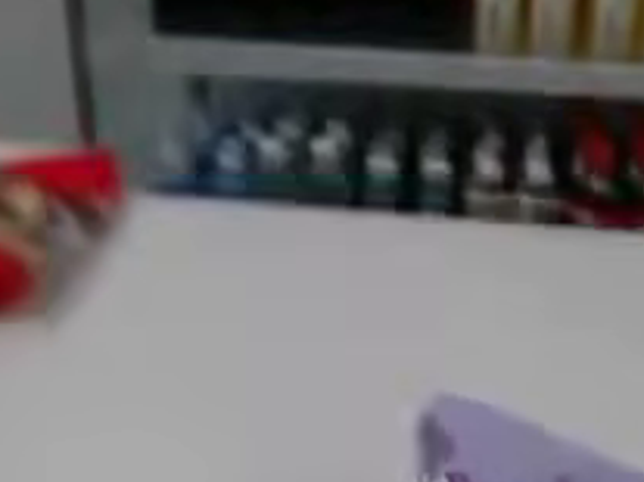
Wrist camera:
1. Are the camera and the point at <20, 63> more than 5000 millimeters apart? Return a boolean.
False
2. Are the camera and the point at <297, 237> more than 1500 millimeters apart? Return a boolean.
False
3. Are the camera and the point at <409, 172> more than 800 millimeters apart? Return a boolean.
True
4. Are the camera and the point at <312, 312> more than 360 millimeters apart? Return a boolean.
True
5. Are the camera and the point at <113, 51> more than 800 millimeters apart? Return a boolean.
True
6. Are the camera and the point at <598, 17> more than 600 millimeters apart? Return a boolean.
True
